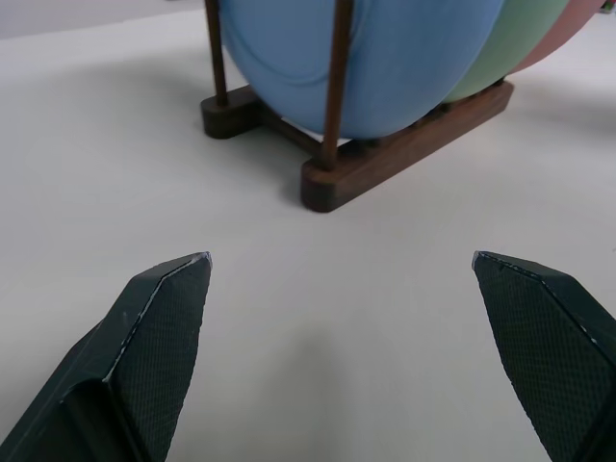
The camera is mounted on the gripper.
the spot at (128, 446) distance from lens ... 6.1cm
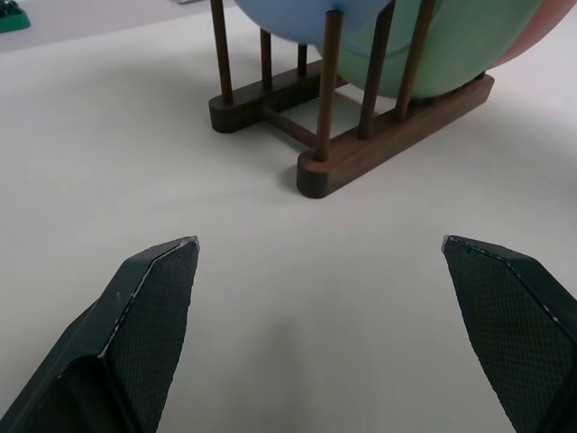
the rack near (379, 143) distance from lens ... 22.0cm
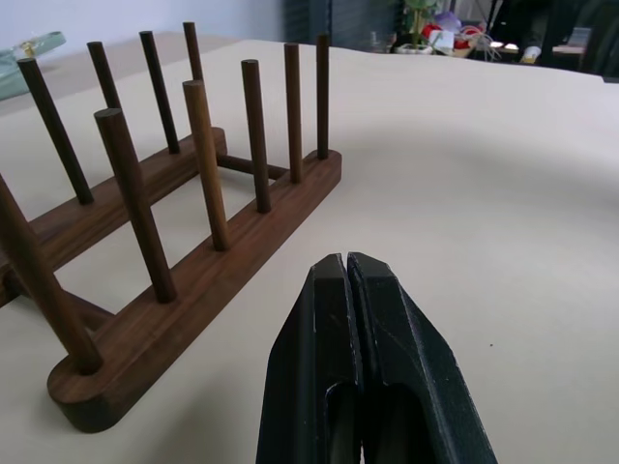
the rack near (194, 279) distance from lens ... 16.2cm
